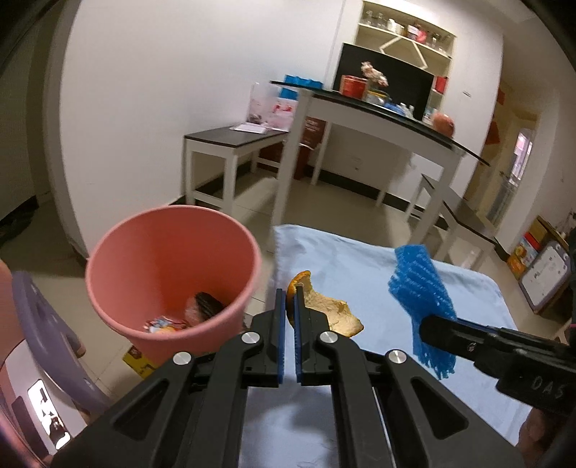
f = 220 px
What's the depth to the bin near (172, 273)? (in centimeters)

35.0 centimetres

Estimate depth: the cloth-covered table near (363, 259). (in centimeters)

34.7 centimetres

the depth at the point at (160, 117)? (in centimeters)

72.6 centimetres

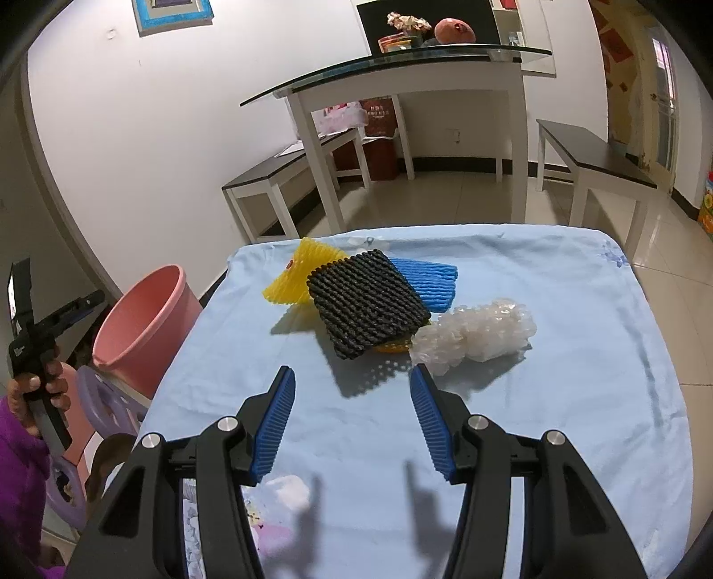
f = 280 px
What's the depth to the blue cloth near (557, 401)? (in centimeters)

14.6 centimetres

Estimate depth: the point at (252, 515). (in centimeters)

14.2 centimetres

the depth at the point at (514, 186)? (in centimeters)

59.8 centimetres

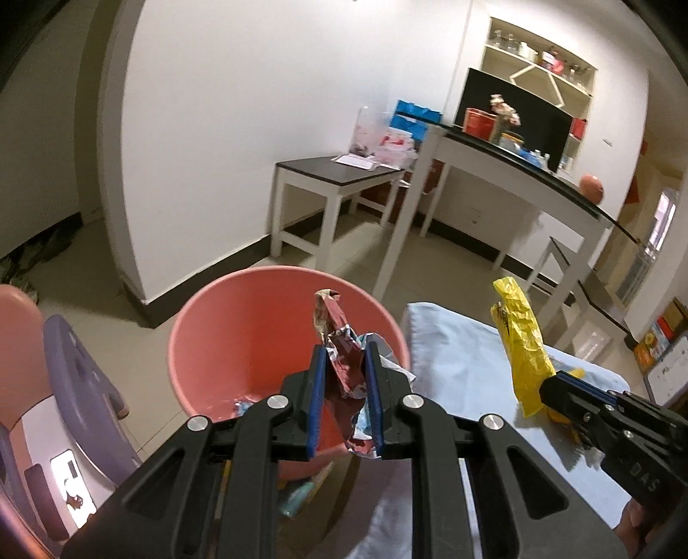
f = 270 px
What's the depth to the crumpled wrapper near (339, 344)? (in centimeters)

12.2 centimetres

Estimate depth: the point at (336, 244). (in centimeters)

146.1 centimetres

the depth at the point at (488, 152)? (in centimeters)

59.4 centimetres

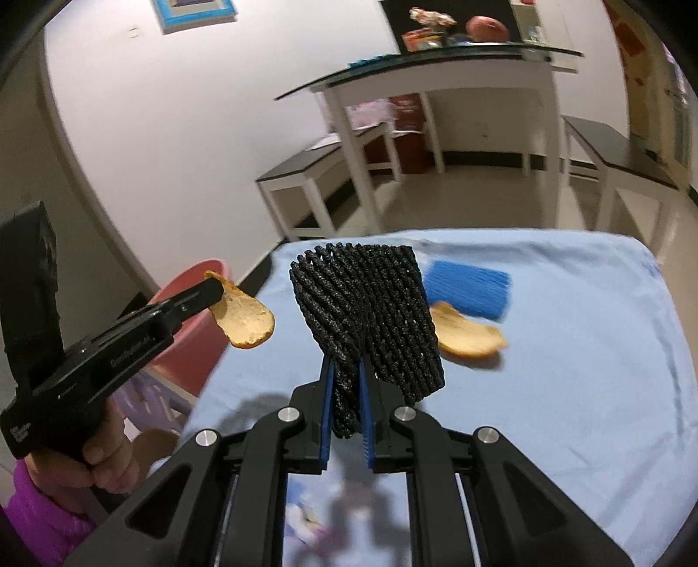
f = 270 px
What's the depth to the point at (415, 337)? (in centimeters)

13.5 centimetres

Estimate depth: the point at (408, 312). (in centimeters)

13.9 centimetres

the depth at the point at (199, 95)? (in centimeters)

75.5 centimetres

